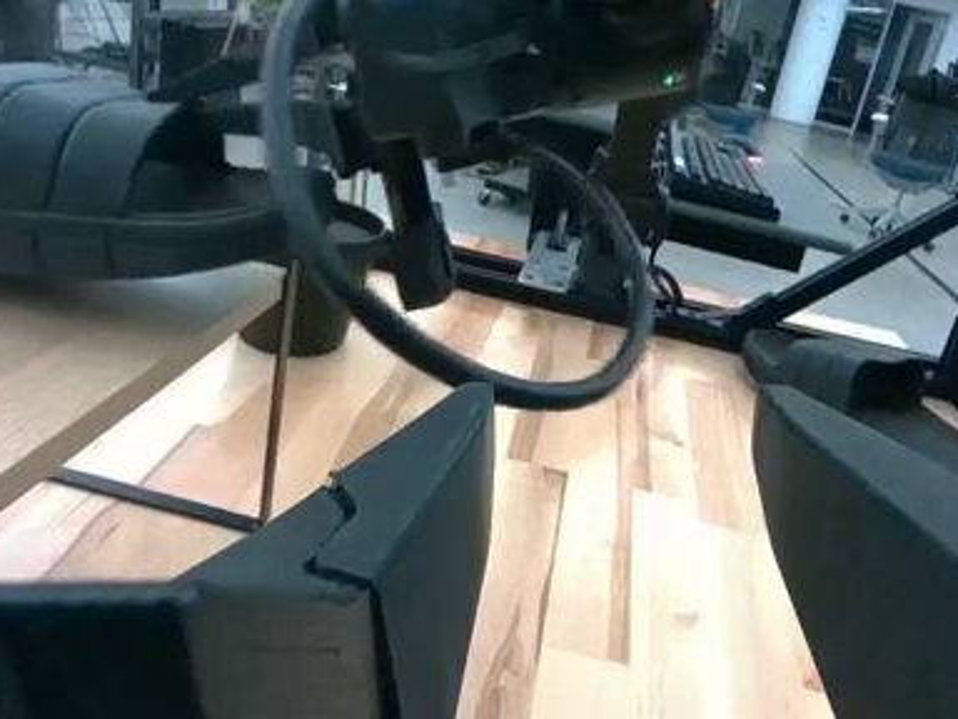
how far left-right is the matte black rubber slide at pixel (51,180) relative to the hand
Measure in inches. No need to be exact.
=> Left by 8 inches.
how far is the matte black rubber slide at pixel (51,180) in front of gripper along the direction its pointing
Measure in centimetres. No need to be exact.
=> Approximately 20 centimetres.
